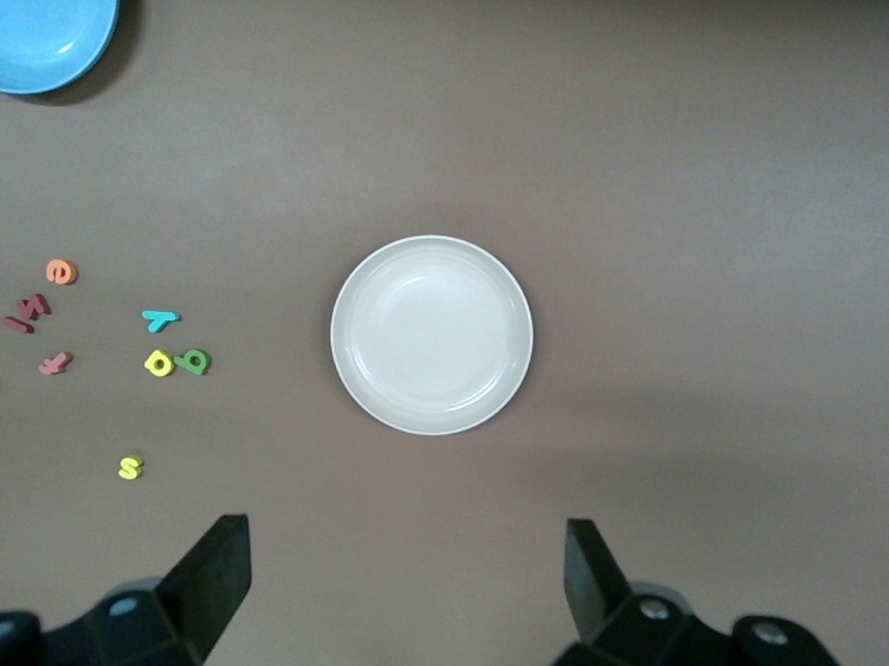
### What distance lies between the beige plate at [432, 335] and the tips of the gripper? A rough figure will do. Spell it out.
Fifteen inches.

